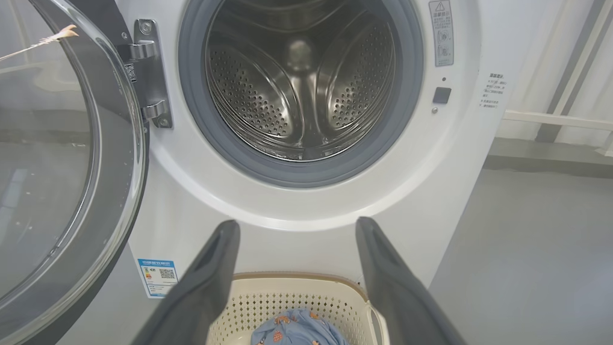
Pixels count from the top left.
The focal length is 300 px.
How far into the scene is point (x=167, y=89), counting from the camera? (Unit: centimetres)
38.6 cm from the camera.
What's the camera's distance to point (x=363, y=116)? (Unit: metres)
Its depth is about 0.445 m.
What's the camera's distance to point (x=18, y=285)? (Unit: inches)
About 8.7 in.
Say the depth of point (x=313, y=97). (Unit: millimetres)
442 mm, roughly.
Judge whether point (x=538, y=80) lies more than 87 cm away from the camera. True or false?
True
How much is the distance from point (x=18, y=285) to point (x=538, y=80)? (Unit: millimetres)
1655 mm or so.
